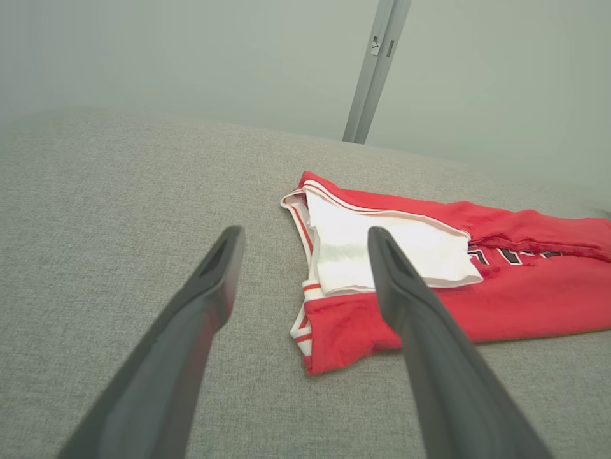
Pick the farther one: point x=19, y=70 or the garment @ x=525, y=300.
point x=19, y=70

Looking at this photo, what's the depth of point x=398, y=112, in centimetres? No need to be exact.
~81 cm

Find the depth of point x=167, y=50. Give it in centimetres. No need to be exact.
~67 cm

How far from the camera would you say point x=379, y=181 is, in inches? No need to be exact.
~16 in

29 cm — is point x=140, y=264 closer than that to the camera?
yes

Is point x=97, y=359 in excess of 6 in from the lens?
yes

